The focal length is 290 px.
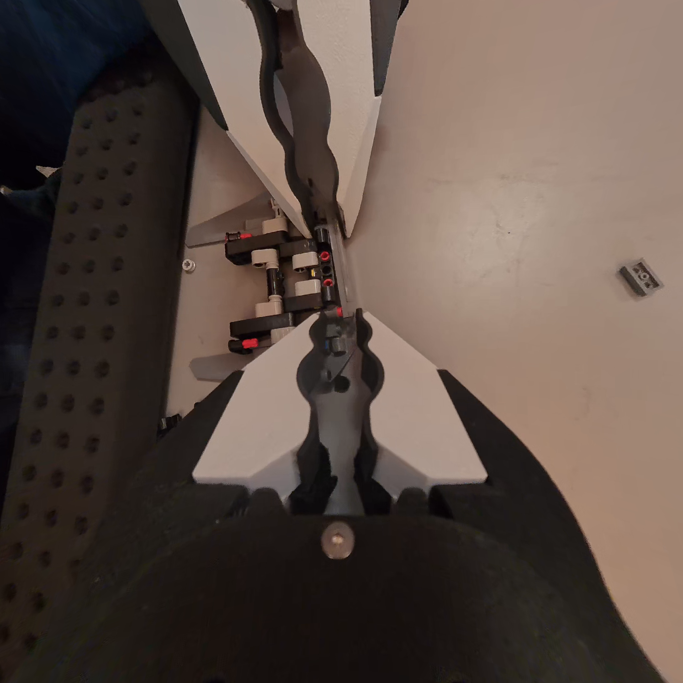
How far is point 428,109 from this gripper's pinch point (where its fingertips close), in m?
0.134

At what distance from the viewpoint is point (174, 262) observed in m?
0.189

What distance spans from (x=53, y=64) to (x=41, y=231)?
0.120 m

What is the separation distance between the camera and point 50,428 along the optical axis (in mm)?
174

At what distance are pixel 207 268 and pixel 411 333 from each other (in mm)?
139

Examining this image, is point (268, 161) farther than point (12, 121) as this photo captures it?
No

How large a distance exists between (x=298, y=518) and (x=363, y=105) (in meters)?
0.145

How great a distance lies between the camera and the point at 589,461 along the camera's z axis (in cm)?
13.0

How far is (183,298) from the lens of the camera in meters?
0.192

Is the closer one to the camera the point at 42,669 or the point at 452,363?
the point at 42,669

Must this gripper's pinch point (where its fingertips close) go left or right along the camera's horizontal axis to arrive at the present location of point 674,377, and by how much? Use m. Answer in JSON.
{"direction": "right", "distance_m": 0.147}

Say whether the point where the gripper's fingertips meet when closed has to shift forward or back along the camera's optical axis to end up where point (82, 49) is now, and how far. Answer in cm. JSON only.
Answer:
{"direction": "forward", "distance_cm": 3.5}

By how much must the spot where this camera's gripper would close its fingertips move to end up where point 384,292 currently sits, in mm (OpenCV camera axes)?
(24, -13, 10)

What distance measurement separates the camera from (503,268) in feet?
0.490

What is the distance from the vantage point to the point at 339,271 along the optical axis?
6.16 inches

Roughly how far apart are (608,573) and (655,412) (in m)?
0.072

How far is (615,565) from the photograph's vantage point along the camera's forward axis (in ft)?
0.403

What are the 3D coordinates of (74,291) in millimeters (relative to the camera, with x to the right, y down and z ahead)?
(-171, -32, 184)

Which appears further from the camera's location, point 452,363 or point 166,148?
point 166,148

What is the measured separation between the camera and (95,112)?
0.661ft

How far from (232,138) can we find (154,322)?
0.115 m

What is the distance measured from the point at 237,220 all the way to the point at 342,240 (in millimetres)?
73

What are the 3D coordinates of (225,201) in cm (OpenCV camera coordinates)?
(-7.9, -9.5, 19.4)

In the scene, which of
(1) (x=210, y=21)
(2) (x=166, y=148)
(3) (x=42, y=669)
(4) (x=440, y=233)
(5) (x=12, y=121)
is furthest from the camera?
(5) (x=12, y=121)

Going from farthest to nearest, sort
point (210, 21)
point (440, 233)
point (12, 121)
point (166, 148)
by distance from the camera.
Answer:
point (12, 121), point (166, 148), point (440, 233), point (210, 21)

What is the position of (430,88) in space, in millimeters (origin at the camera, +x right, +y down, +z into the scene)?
(53, -152, 172)

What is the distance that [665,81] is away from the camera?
143mm
